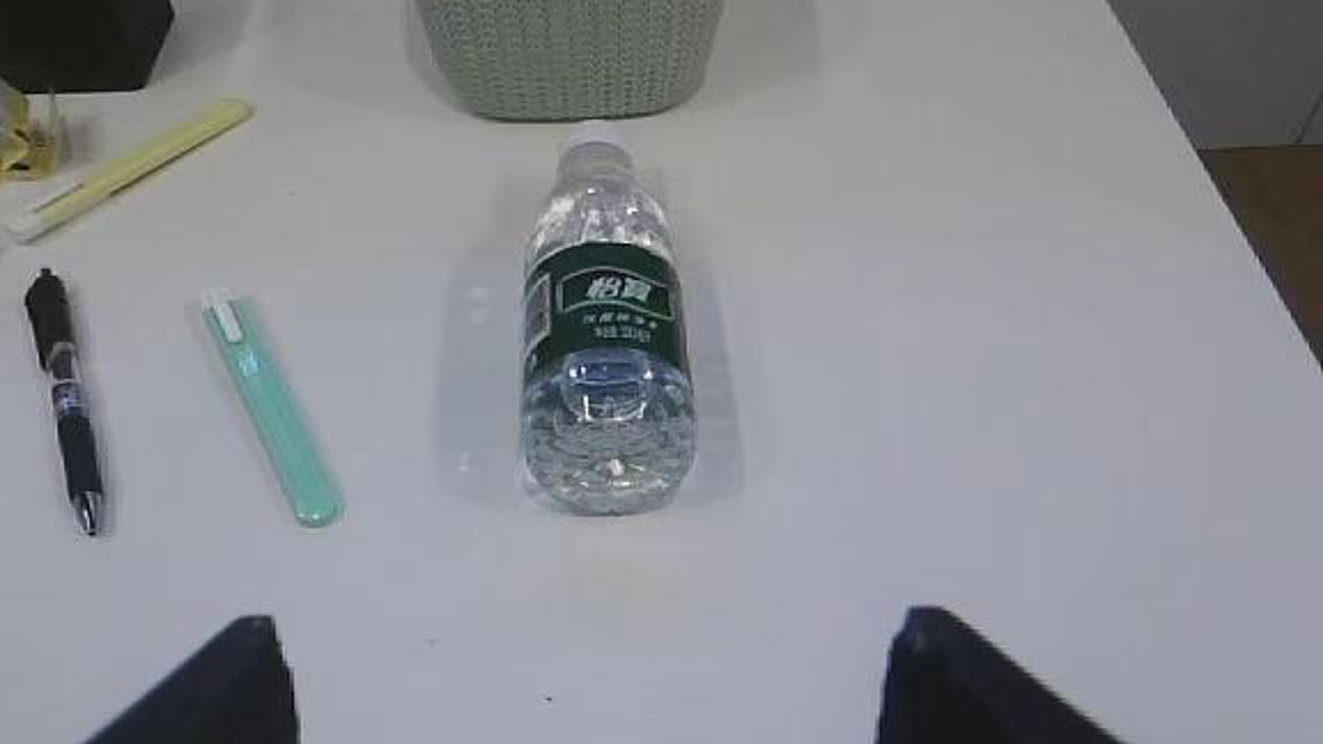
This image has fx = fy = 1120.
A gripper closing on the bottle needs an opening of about 5.8 cm.
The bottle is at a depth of 38.1 cm.
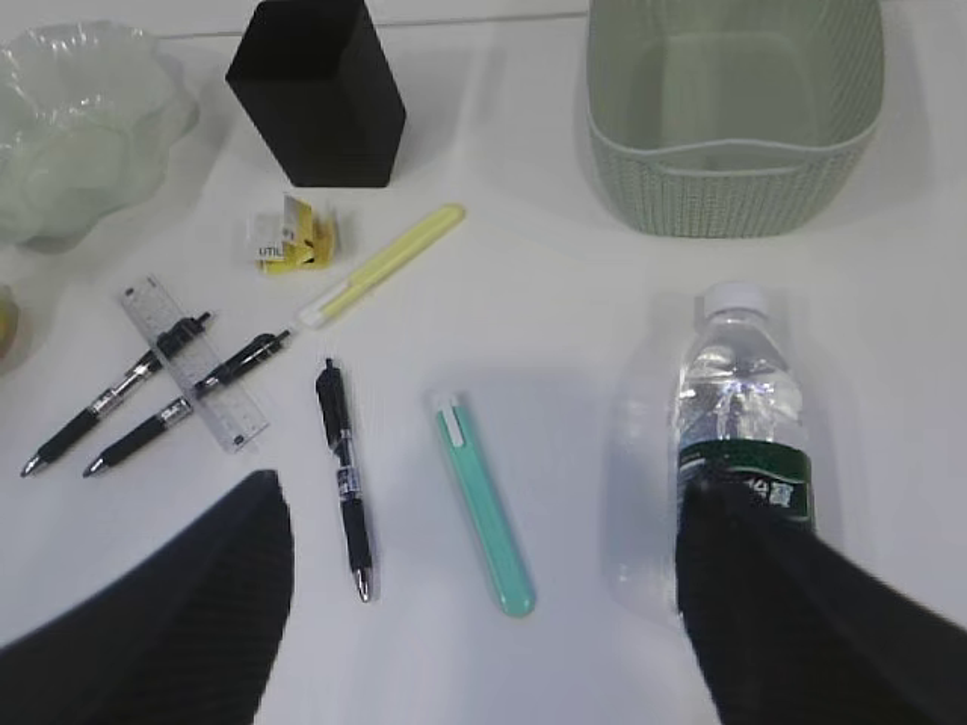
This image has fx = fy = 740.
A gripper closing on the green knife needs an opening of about 2.0 cm.
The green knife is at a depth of 39.2 cm.
